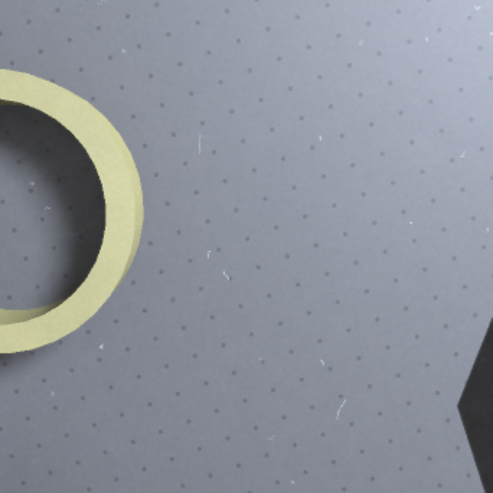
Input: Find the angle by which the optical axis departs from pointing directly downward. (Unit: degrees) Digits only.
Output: 7
